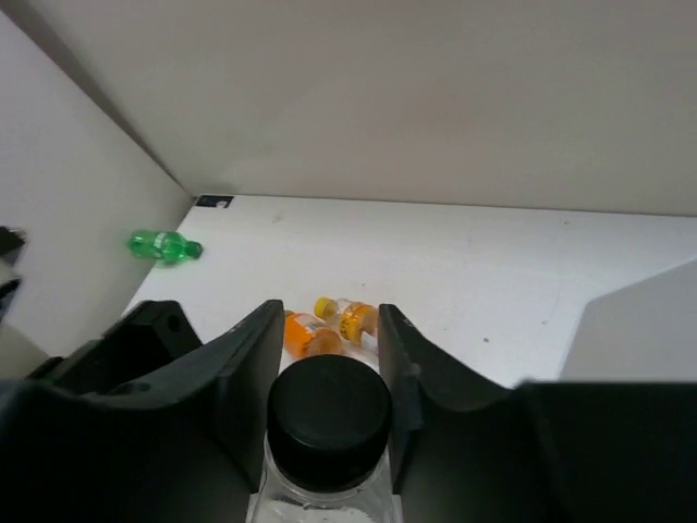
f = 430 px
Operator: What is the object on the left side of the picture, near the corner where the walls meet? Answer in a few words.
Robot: A green plastic bottle
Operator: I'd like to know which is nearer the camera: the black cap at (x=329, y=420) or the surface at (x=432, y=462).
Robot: surface at (x=432, y=462)
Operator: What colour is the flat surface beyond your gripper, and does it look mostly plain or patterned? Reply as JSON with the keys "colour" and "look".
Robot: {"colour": "white", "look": "mostly plain"}
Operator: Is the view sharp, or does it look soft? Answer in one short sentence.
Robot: The view looks somewhat soft and slightly blurry.
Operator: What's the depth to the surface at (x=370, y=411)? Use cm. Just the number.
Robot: 10.7
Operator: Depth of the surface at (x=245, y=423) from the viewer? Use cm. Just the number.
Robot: 9.7
